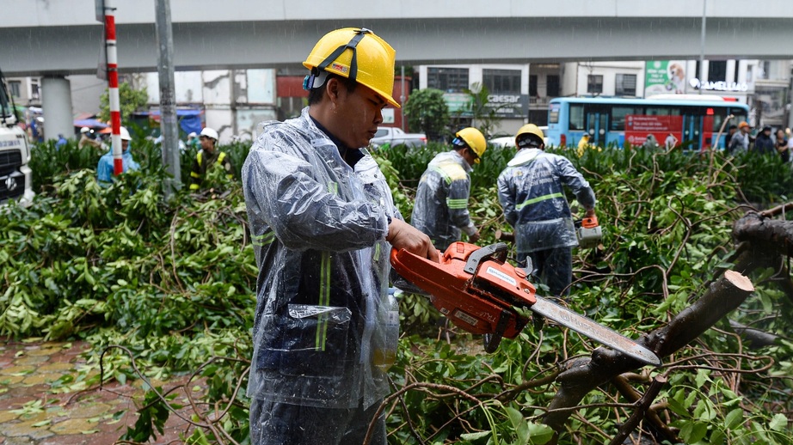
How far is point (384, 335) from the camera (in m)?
2.285
